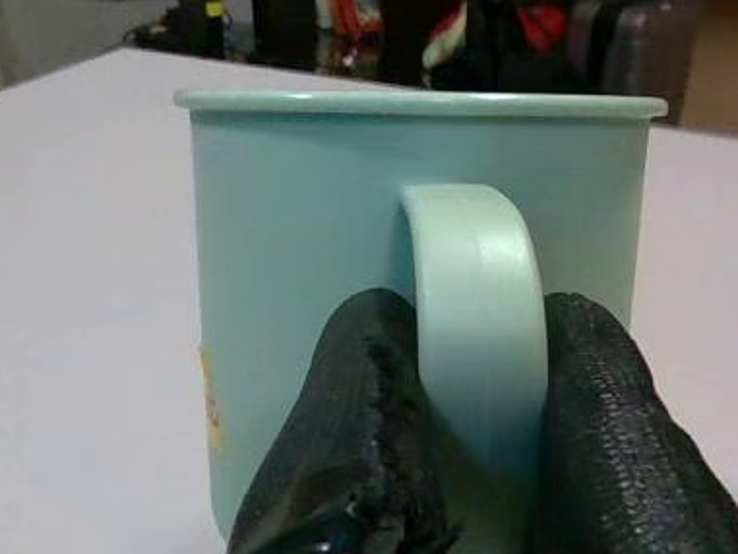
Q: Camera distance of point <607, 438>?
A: The distance from the camera to point <607, 438> is 6.8 centimetres.
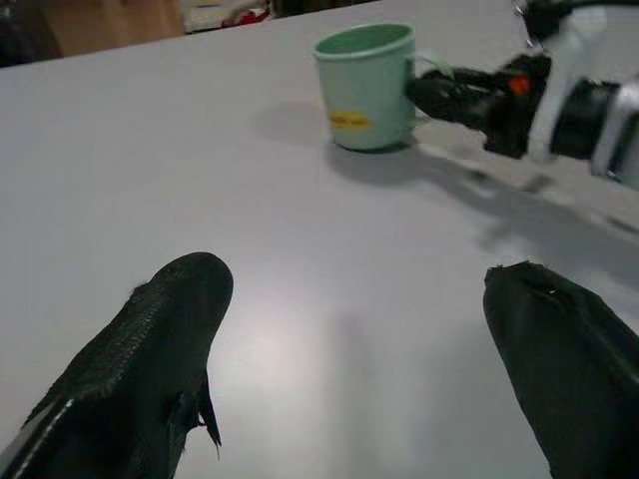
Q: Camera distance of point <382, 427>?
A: The distance from the camera to point <382, 427> is 17.7 centimetres.
